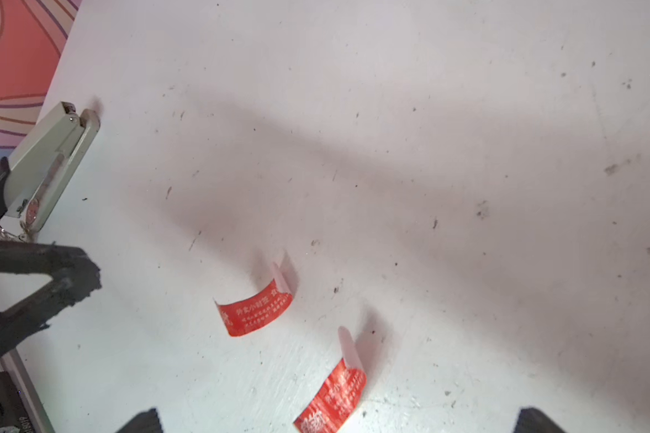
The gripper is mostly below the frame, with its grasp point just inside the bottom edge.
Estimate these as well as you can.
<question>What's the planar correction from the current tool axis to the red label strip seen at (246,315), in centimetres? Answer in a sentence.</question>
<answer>It's 6.0 centimeters left and 6.4 centimeters down in the gripper's frame.</answer>
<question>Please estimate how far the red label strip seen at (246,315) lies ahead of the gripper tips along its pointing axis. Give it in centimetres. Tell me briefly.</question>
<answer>The red label strip seen at (246,315): 11.8 centimeters.</answer>
